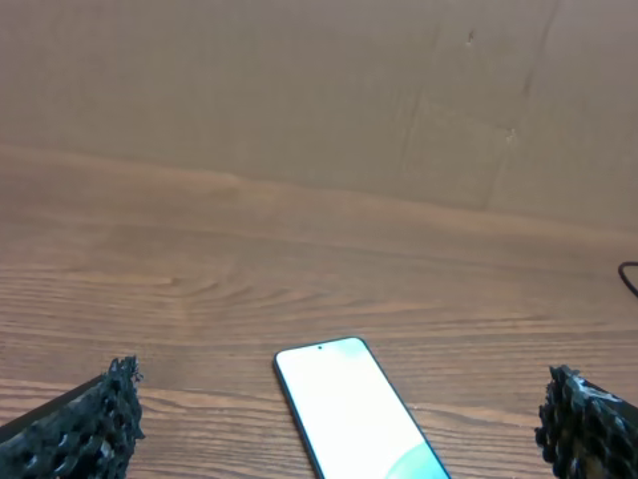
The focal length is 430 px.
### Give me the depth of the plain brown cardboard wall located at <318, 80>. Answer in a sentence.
From the viewpoint of this photo, the plain brown cardboard wall located at <318, 80> is 0.561 m away.

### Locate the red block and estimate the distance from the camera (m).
I don't see the red block anywhere in the frame.

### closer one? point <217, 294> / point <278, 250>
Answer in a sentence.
In the depth comparison of point <217, 294> and point <278, 250>, the closer one is point <217, 294>.

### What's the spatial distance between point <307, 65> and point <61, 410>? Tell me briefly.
The distance from point <307, 65> to point <61, 410> is 0.539 m.

